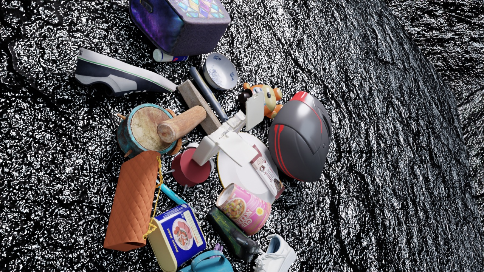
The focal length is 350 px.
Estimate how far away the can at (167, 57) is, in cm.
90.2
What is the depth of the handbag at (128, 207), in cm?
66.5
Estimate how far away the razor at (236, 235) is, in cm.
81.9
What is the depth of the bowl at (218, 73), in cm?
98.6
